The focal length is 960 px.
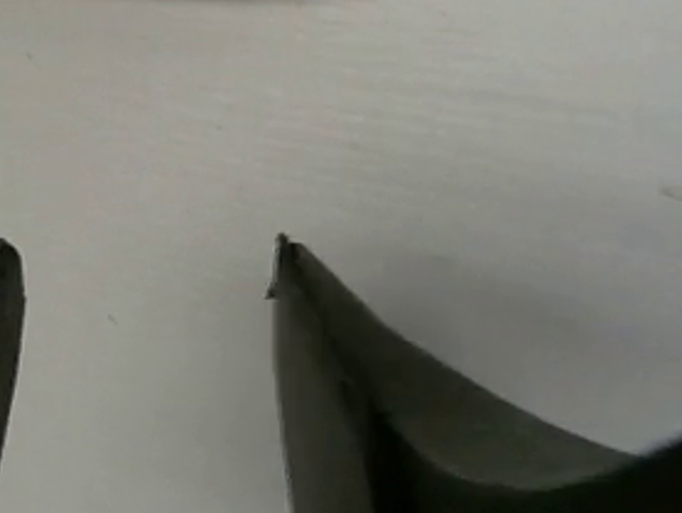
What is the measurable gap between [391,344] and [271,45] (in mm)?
184

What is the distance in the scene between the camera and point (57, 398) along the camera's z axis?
0.31 metres

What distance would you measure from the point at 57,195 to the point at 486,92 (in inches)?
5.27

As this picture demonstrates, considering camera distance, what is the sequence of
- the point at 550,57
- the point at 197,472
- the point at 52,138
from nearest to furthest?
the point at 550,57 → the point at 52,138 → the point at 197,472

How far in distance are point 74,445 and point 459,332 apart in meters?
0.13

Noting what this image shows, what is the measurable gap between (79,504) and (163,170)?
118mm

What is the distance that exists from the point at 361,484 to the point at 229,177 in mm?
211

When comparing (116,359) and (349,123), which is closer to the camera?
(349,123)

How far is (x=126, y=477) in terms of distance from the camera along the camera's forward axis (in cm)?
31.6

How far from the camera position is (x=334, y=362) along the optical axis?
0.10m

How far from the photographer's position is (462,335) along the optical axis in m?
0.29

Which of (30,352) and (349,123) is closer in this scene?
(349,123)

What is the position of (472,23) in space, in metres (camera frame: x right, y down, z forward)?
(0.035, -0.064, 0.265)

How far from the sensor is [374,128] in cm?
27.6

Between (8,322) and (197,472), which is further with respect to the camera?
(197,472)

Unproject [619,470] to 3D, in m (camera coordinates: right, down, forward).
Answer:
(0.012, 0.009, 0.044)

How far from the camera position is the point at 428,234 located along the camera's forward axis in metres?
0.28

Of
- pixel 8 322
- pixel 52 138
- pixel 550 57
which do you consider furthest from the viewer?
pixel 52 138

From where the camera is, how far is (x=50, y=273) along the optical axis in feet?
0.99

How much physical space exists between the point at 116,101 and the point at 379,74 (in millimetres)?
80

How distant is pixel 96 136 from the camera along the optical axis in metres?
0.29

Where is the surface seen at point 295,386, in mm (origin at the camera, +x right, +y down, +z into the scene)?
(-6, 16, 124)

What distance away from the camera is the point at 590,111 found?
26.6cm
